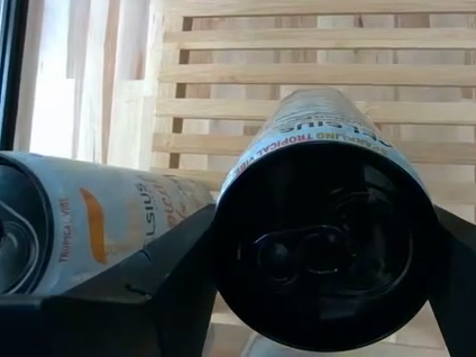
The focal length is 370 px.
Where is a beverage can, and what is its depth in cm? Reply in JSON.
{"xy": [322, 217], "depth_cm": 8.7}
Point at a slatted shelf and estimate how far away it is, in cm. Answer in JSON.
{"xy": [339, 54], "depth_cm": 26.9}
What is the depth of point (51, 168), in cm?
12.2
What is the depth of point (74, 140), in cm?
47.5
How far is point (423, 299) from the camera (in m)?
0.088
